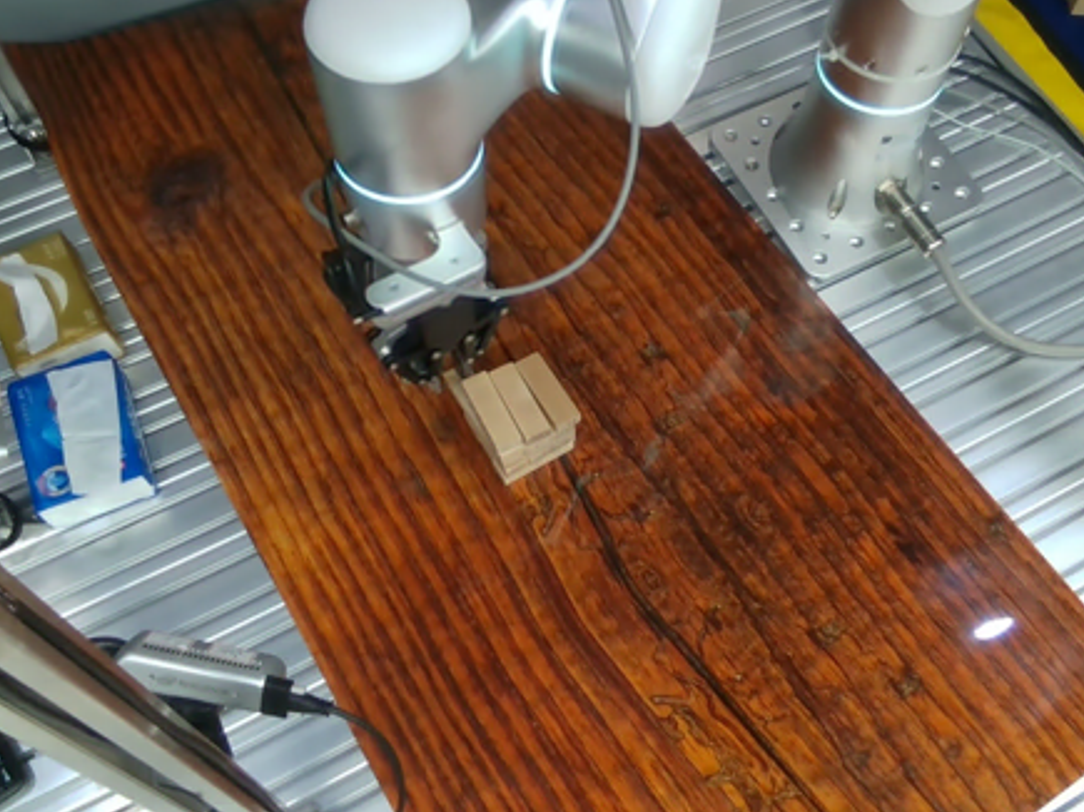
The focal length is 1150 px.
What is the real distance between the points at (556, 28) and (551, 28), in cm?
0.3
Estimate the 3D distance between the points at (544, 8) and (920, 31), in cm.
42.8
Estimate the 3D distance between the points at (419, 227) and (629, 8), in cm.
19.9
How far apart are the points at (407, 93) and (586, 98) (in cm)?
13.4
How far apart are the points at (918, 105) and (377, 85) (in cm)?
61.2
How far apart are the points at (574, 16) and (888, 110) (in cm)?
46.9
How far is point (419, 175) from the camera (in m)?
0.724
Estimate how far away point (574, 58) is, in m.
0.720
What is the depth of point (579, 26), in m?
0.710
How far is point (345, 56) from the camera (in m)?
0.636
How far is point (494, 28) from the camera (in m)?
0.682
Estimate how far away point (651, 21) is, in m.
0.696
